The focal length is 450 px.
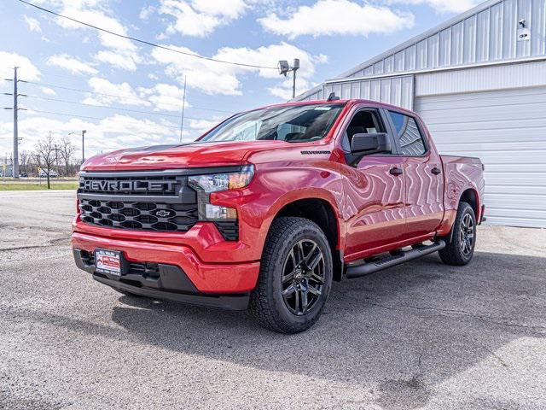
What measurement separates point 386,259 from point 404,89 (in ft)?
27.6

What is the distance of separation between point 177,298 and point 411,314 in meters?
1.99

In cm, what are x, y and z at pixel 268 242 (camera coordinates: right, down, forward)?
(-3, 25, 309)

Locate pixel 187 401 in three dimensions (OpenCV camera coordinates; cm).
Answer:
(-43, 99, 229)

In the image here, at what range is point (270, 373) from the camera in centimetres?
263

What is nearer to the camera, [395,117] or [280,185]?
[280,185]

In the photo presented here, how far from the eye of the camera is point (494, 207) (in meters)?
10.8

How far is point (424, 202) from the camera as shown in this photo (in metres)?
4.91

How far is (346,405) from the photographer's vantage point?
226 centimetres

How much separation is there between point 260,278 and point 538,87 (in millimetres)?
9888

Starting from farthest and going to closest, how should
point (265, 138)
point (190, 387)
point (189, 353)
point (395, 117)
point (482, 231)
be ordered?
point (482, 231)
point (395, 117)
point (265, 138)
point (189, 353)
point (190, 387)

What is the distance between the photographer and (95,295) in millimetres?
4188

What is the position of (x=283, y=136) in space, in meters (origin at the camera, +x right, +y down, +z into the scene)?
(0.09, -0.61, 4.01)

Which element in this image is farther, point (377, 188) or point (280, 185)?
point (377, 188)

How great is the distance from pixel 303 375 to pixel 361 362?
41 cm

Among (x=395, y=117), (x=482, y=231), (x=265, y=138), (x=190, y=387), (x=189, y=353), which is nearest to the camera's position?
(x=190, y=387)

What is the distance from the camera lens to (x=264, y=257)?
305 centimetres

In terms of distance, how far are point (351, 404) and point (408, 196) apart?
8.91ft

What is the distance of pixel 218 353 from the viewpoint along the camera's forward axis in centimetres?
292

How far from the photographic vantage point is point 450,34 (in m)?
11.7

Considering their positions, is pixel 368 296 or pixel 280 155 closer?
pixel 280 155

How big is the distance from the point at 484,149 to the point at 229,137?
8.44 meters

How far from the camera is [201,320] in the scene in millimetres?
3529
